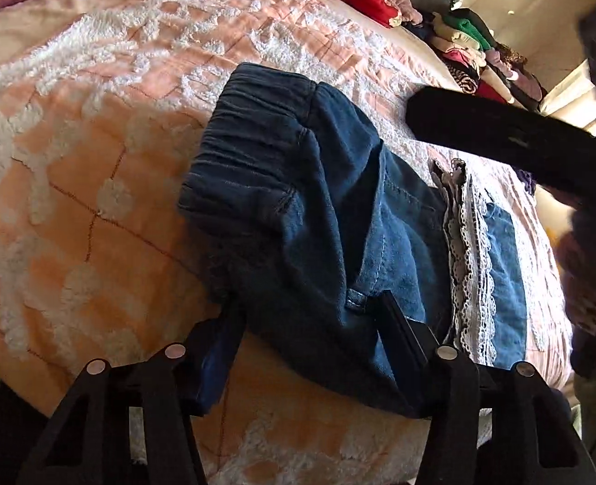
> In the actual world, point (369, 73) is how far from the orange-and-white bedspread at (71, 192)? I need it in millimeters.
355 millimeters
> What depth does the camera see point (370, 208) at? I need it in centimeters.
11.6 centimeters
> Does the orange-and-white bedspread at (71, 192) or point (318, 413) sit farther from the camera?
point (318, 413)
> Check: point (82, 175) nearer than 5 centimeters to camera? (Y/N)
N
